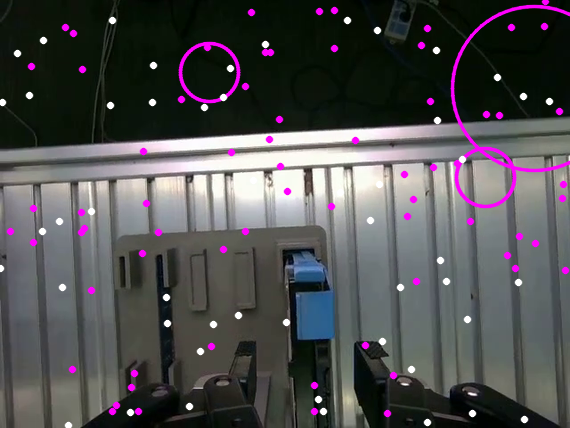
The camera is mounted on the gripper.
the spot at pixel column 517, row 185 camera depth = 35.0cm
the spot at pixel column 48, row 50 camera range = 122.6cm
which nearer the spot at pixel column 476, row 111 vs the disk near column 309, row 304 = the disk near column 309, row 304
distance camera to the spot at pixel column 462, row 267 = 35.1cm
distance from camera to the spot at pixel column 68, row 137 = 121.0cm
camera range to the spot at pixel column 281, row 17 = 118.7cm
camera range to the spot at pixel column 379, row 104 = 117.6cm
